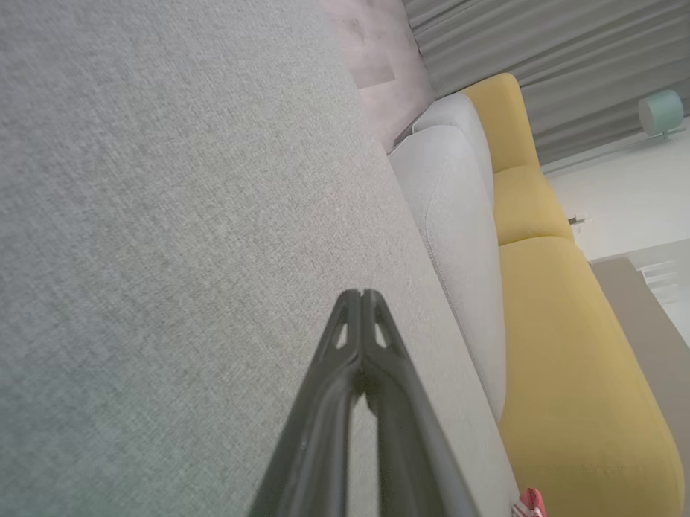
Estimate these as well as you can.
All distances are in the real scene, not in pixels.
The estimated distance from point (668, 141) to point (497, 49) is 1.5 m.
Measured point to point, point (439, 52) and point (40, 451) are 3.8 m apart.
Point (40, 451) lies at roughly 0.1 m from the camera.
